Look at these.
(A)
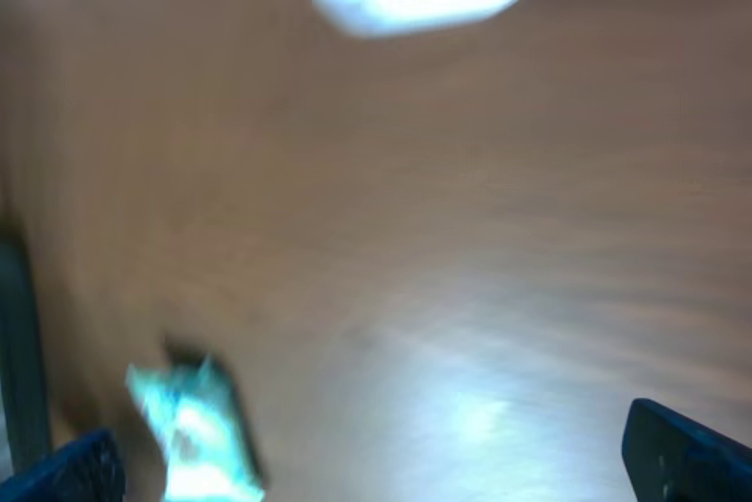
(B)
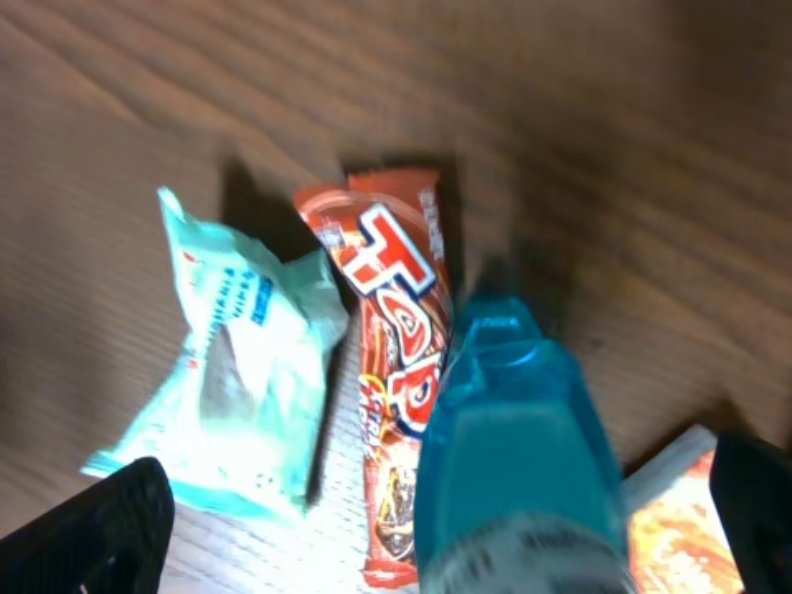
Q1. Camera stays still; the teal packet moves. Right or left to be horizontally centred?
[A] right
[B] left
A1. A

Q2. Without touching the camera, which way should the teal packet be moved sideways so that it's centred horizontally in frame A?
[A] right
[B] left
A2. A

